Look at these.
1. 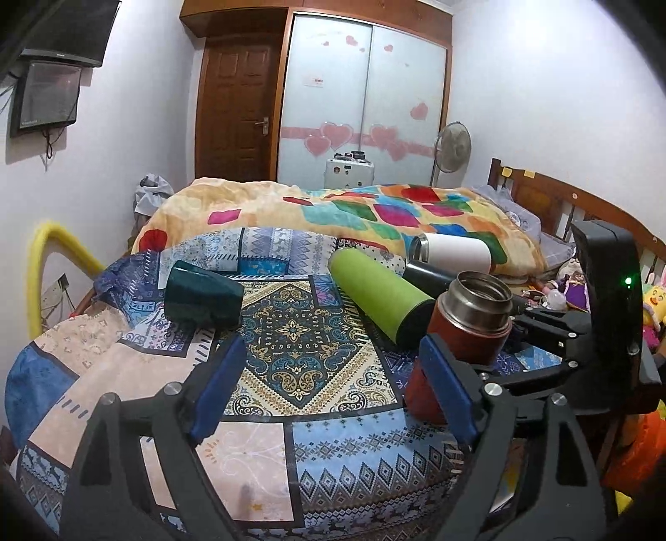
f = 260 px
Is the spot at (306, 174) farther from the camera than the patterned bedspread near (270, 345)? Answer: Yep
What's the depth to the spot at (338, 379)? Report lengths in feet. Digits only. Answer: 0.7
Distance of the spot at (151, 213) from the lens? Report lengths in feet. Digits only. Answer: 4.3
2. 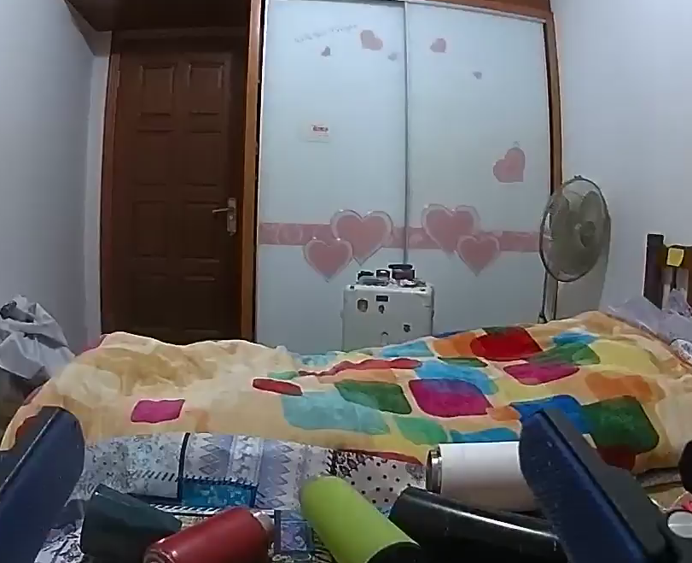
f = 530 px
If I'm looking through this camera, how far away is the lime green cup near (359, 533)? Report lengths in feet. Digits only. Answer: 1.4
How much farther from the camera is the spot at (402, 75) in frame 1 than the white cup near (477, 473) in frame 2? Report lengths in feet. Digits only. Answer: 4.0
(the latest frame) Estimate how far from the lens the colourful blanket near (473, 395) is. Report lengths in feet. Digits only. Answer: 3.5
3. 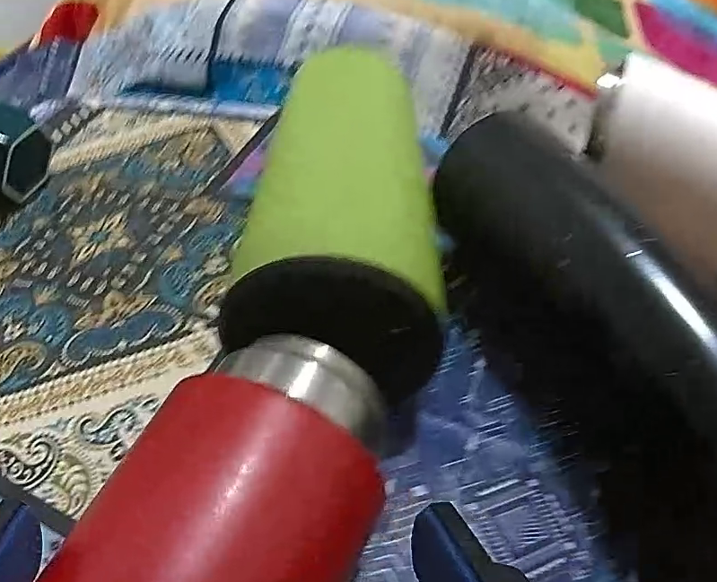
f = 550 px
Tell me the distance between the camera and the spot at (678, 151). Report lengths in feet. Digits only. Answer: 0.6
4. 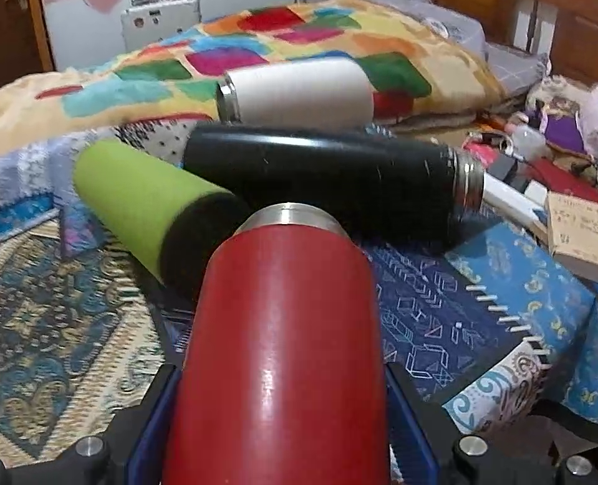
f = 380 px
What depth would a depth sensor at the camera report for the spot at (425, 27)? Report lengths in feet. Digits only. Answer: 3.3
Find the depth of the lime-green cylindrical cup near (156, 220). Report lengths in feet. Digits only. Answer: 0.6
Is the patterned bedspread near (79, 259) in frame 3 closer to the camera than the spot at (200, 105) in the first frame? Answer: Yep
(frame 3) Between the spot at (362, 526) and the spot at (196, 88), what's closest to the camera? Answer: spot at (362, 526)
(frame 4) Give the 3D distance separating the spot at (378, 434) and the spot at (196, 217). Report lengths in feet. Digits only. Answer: 0.4
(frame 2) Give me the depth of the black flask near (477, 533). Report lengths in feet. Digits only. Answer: 1.4
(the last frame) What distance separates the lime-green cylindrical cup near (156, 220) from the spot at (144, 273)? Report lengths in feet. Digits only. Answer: 0.2
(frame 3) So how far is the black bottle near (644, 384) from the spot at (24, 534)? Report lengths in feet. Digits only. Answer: 0.5
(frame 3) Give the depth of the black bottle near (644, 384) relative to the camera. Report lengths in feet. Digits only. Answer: 0.4
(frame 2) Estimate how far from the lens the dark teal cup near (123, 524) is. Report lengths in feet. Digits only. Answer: 1.3
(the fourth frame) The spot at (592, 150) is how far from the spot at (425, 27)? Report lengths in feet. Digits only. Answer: 2.0
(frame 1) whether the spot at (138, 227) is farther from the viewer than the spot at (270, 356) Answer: Yep
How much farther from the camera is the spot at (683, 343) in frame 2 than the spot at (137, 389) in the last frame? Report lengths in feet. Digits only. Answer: 3.5
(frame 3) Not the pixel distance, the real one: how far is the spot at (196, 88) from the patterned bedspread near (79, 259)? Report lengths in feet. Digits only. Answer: 1.0
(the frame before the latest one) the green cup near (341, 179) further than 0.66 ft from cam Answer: Nope
